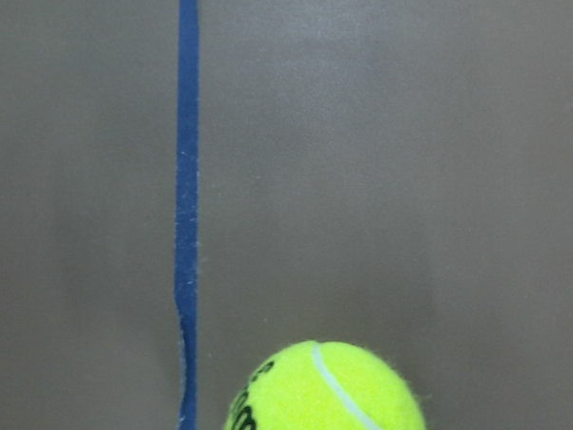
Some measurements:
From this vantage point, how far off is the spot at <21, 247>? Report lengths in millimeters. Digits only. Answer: 197
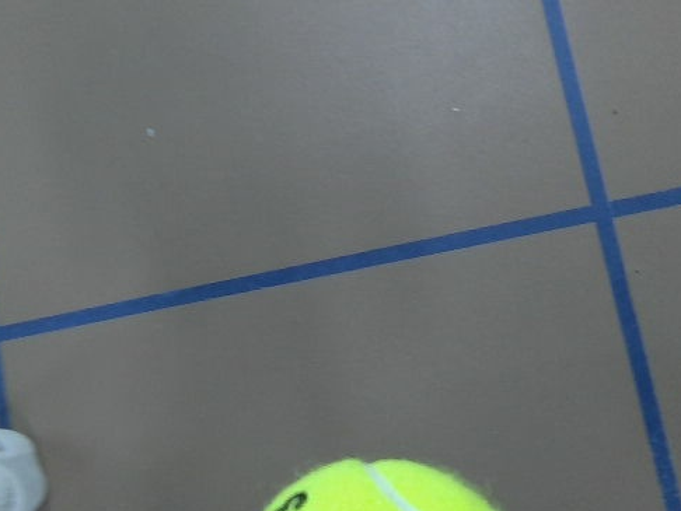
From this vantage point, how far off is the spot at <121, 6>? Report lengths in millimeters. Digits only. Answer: 437
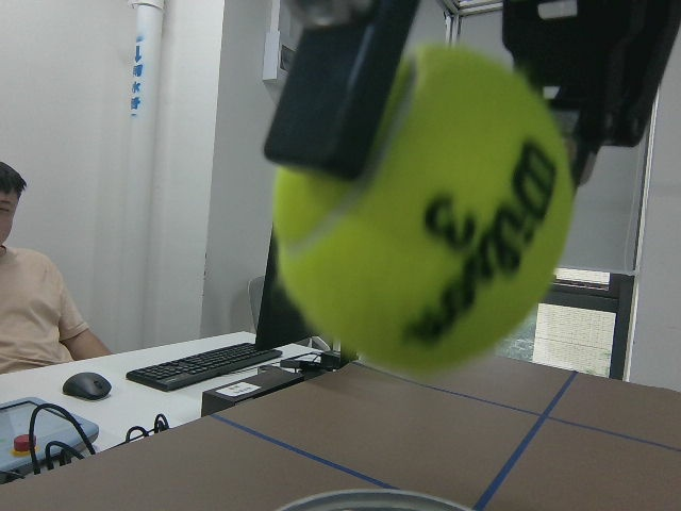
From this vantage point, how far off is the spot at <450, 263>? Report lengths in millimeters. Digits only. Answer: 93
